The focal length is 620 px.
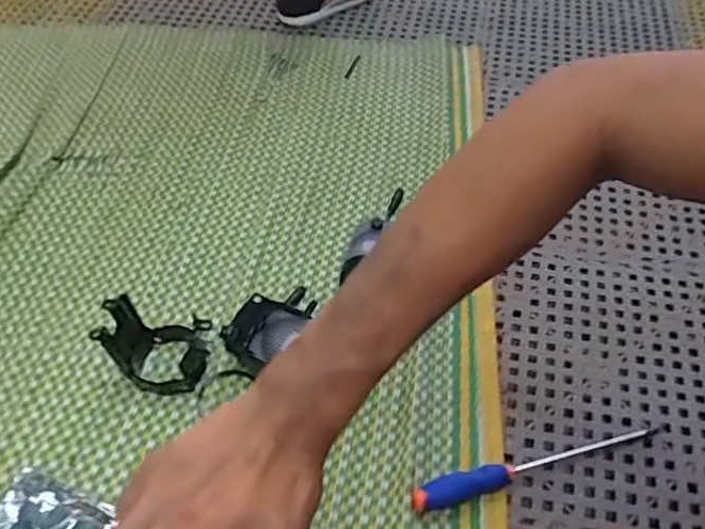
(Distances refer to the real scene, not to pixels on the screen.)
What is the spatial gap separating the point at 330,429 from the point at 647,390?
0.518 m

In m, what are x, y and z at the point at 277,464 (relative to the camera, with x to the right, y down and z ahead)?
(-0.041, 0.111, 0.351)

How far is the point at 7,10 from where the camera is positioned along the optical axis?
1315 mm

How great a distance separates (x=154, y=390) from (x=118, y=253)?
0.796 feet

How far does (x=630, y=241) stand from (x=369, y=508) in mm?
509

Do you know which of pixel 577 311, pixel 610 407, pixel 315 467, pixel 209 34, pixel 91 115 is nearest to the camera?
pixel 315 467

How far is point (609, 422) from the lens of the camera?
70.3 centimetres

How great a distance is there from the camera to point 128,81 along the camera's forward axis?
1.160 meters

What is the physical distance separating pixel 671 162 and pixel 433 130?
75.0 centimetres

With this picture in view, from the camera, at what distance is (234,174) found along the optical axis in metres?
0.990

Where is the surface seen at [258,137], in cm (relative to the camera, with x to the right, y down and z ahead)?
(-15.3, -21.0, 104.3)

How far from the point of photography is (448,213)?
342mm

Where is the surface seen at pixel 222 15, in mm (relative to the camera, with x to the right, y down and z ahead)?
(-271, -523, 1332)

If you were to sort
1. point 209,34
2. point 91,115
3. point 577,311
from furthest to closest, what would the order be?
1. point 209,34
2. point 91,115
3. point 577,311

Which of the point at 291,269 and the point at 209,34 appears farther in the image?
the point at 209,34

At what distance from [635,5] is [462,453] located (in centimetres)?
100.8

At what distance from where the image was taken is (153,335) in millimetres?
781

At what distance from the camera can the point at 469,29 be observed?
1.245m

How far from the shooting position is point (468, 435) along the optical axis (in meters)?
0.708

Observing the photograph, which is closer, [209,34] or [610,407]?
[610,407]

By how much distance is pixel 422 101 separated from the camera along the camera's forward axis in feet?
3.531

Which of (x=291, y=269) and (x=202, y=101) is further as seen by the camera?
(x=202, y=101)

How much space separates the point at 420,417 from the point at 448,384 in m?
0.055
